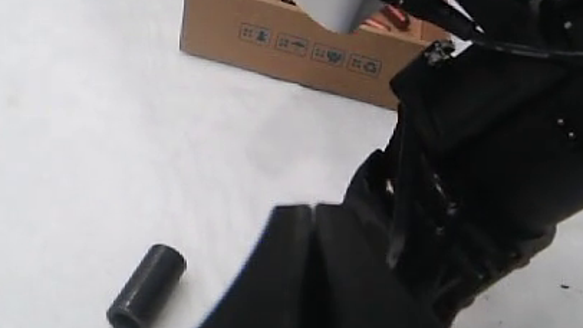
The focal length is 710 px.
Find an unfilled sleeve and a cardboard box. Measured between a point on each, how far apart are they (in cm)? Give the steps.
Unfilled sleeve: pixel (144, 288), depth ≈ 27.3 cm
Cardboard box: pixel (276, 42), depth ≈ 39.7 cm
Offset across the image ≈ 10.8 cm
Depth offset = 39.7 − 27.3 = 12.4 cm
Distance = √(offset across the image² + depth offset²) = √(10.8² + 12.4²) = 16.4 cm
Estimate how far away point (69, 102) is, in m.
0.36
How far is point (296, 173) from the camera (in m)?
0.36
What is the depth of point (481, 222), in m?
0.21
